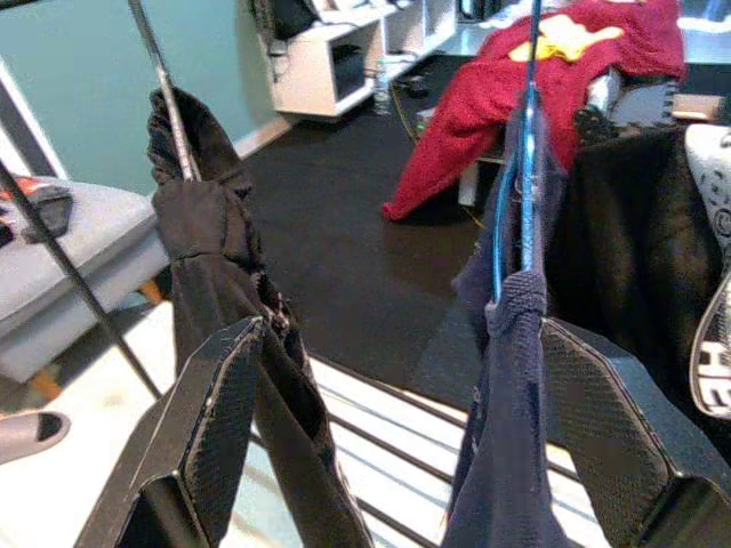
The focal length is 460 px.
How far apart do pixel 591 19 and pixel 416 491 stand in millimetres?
1278

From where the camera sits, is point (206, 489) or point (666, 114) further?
point (666, 114)

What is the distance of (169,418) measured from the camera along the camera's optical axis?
3.01 inches

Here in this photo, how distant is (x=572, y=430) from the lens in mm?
96

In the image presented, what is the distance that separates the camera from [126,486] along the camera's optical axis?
6.6 cm

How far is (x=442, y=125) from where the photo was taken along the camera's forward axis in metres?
1.226

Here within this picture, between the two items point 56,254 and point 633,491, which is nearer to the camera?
point 633,491

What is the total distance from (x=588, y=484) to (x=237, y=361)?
73 millimetres

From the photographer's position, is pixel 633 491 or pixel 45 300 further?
pixel 45 300

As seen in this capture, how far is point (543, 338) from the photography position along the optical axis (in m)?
0.114

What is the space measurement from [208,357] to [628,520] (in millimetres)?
79

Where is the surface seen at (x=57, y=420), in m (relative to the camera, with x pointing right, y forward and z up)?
(-0.708, 1.066, -0.348)

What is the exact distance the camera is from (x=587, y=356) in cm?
9.1

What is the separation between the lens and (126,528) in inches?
2.49

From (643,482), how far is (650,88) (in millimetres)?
1322

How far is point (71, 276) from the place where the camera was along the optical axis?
70.6cm

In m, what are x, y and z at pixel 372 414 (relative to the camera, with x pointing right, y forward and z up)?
(0.018, 0.979, -0.307)
